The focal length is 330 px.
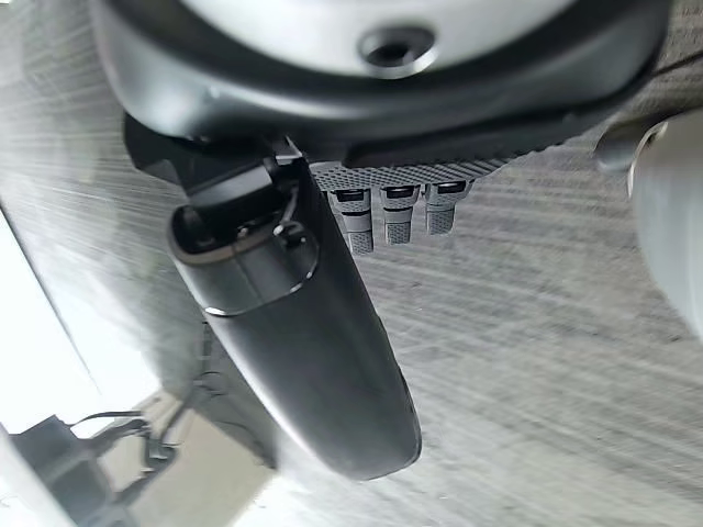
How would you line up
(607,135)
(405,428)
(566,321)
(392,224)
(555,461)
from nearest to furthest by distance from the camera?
(405,428)
(392,224)
(607,135)
(566,321)
(555,461)

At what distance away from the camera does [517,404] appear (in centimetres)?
73.3

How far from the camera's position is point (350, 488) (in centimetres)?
131.3

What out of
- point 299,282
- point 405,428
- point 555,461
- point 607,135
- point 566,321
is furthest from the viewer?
point 555,461

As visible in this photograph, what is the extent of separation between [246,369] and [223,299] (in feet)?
0.064

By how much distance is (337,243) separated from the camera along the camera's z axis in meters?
0.069

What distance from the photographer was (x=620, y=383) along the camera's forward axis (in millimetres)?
605

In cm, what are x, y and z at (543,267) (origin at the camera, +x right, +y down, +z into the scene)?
(33.8, -1.3, 58.6)

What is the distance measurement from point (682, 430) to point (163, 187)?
1.490 m

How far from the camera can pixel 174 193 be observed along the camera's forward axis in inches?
45.05

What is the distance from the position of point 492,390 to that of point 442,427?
0.709ft

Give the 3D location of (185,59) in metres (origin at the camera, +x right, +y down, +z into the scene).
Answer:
(-0.021, -0.027, 0.042)

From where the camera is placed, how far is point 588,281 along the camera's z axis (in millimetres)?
557

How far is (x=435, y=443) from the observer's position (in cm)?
92.9

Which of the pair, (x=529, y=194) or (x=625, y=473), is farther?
(x=625, y=473)

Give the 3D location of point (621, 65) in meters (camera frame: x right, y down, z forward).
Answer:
(0.040, -0.031, 0.049)

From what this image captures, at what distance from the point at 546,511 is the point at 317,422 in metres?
1.040

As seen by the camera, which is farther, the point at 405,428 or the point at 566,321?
the point at 566,321

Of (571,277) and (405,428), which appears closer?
(405,428)

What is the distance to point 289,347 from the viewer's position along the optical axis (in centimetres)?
6.7

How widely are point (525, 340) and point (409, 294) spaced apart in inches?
9.88

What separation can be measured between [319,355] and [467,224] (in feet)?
1.990

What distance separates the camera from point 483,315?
2.247 ft
